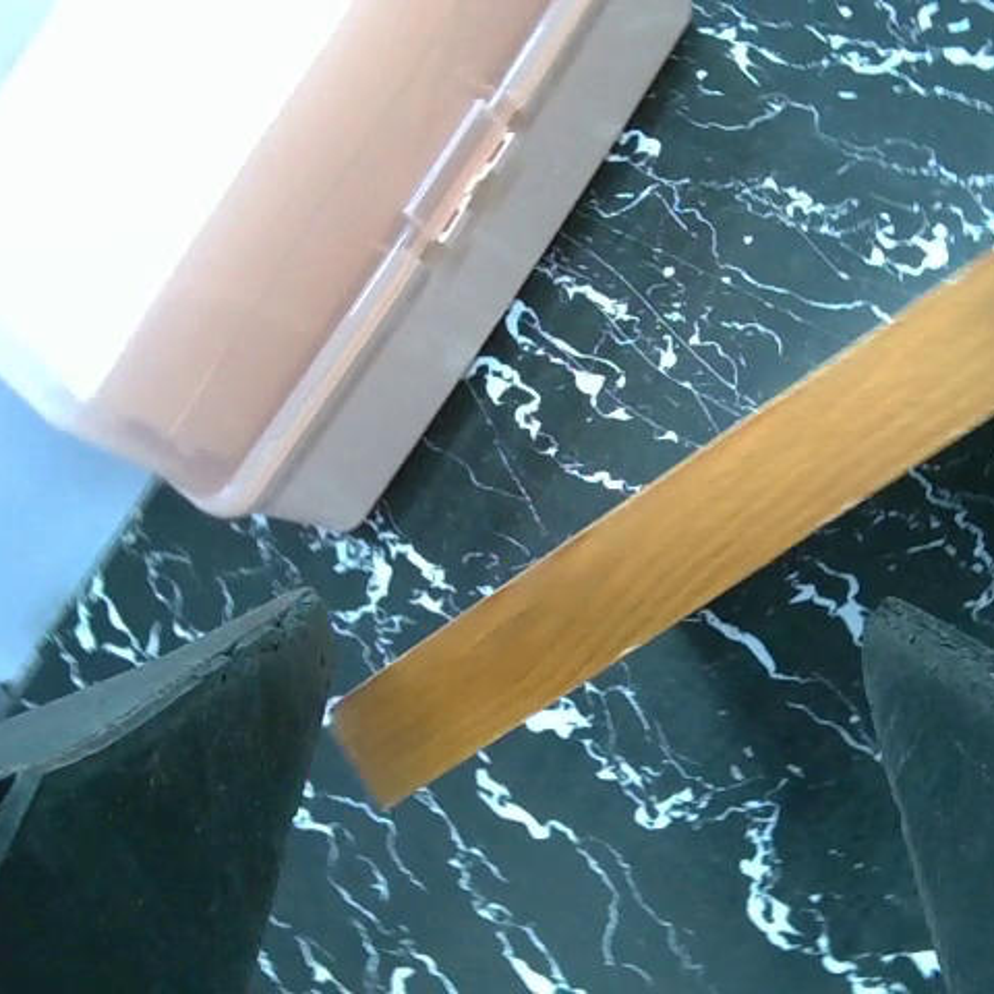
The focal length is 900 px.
Operator: Is the box seen at [286, 228] leftward or rightward of the gripper?
Robot: left
Operator: After going 60 cm forward, am I still short of the box seen at [286, 228]? Return a boolean.
Robot: false
